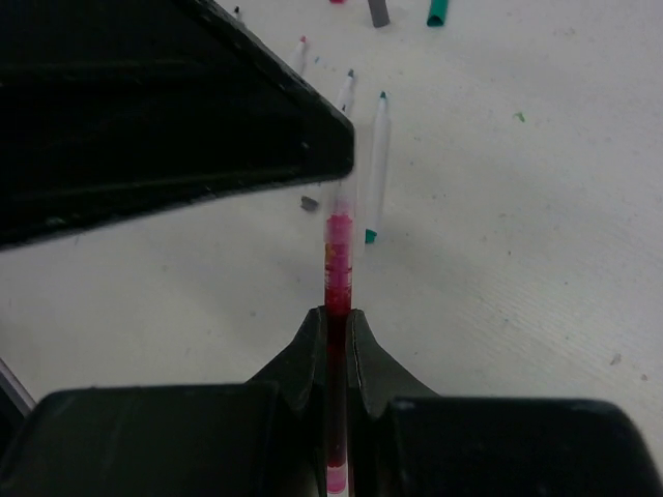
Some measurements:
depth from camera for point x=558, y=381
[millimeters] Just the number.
226
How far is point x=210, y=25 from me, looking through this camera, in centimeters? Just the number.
7.1
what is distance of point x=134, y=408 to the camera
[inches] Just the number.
1.3
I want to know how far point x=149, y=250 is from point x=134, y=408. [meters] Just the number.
0.317
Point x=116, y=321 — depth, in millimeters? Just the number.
314
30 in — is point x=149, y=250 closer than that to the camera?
Yes.
